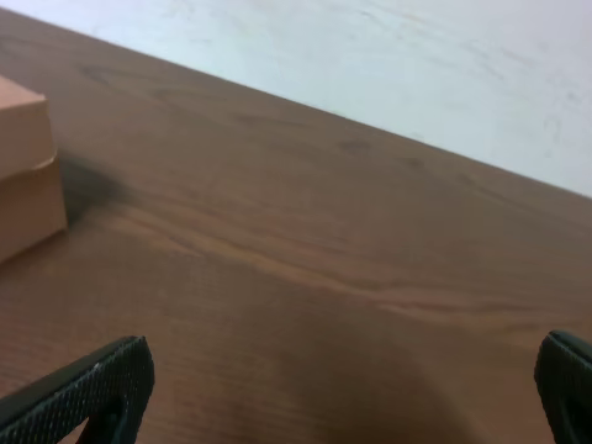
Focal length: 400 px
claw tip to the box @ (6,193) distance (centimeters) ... 24
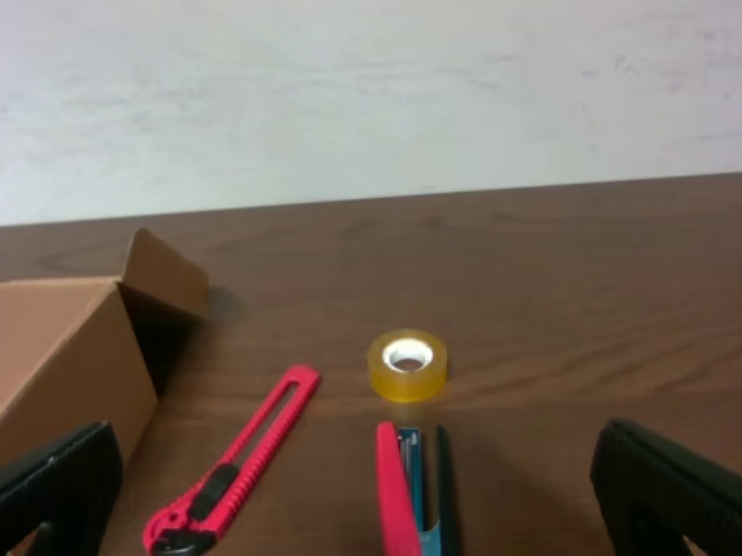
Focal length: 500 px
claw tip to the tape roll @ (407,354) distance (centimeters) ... 27
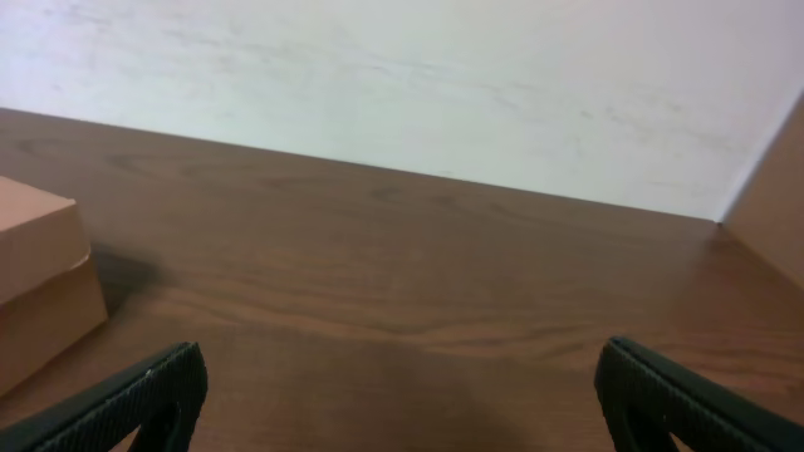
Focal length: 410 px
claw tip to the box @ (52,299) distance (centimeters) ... 26
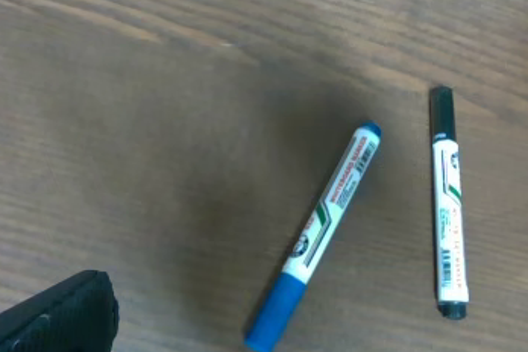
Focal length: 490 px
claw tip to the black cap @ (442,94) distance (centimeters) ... 24
